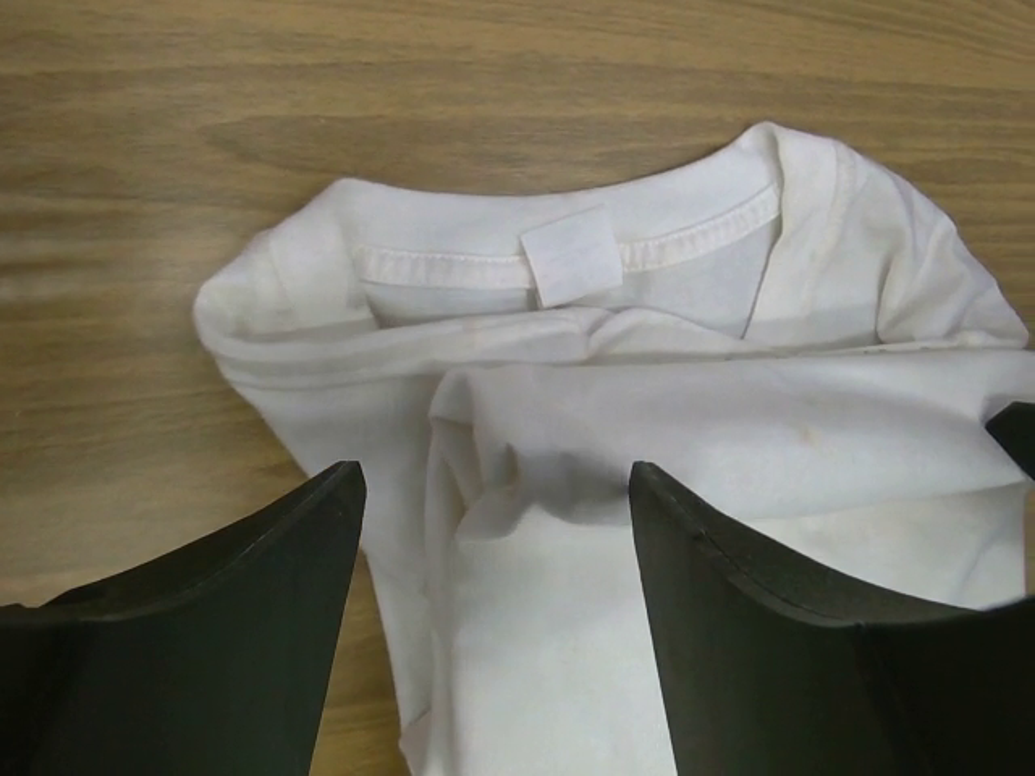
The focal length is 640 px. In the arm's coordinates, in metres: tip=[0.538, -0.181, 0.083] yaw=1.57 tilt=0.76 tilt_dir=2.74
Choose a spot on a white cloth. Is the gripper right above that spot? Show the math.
White cloth: at (785, 249)
Going straight down, the gripper lands at: (480, 461)
Gap right in the picture ≈ 0.122 m
Gap up in the picture ≈ 0.055 m
Picture right, in the arm's axes = (cos(yaw), sin(yaw)) = (cos(1.57), sin(1.57)) = (0.001, 1.000)
Picture up, in the arm's axes = (-sin(yaw), cos(yaw)) = (-1.000, 0.001)
Move = gap right × picture right + gap up × picture up = 0.122 × (0.001, 1.000) + 0.055 × (-1.000, 0.001) = (-0.055, 0.122) m
Target = tip + move = (0.538, -0.181) + (-0.055, 0.122) = (0.483, -0.059) m
Length of the move = √((-0.055)² + 0.122²) = 0.134 m
Lined up (within 0.02 m)? 0.134 ≥ 0.02, so no
